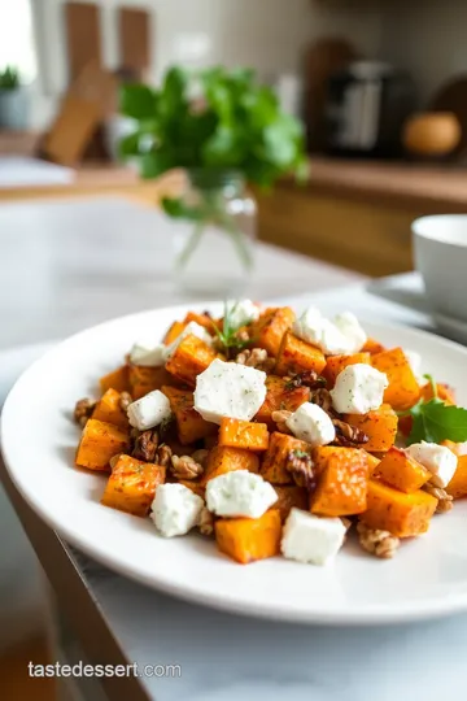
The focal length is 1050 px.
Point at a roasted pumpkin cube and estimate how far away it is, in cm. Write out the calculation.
Location: (397, 510)
Opposite edges: (367, 504), (431, 517)
Size in the image = √((431 - 367)² + (517 - 504)²) = 65 px
Actual size ≈ 2.6 cm
Distance from the camera = focal length × actual size / size in the image = 1050 × 2.6 / 65 = 42.0 cm
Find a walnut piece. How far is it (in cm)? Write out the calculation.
Location: (301, 469)
Opposite edges: (292, 451), (311, 491)
Size in the image = √((311 - 292)² + (491 - 451)²) = 44 px
Actual size ≈ 1.8 cm
Distance from the camera = focal length × actual size / size in the image = 1050 × 1.8 / 44 = 43.0 cm
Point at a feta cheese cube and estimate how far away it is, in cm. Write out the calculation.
Location: (228, 391)
Opposite edges: (195, 397), (265, 386)
Size in the image = √((265 - 195)² + (397 - 386)²) = 71 px
Actual size ≈ 3.1 cm
Distance from the camera = focal length × actual size / size in the image = 1050 × 3.1 / 71 = 45.8 cm
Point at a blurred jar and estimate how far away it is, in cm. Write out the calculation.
Location: (214, 234)
Opposite edges: (213, 296), (214, 170)
Size in the image = √((214 - 213)² + (296 - 170)²) = 126 px
Actual size ≈ 10.3 cm
Distance from the camera = focal length × actual size / size in the image = 1050 × 10.3 / 126 = 85.8 cm
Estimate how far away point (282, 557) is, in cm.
40.6
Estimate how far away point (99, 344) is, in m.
0.57
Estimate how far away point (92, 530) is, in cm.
40.1
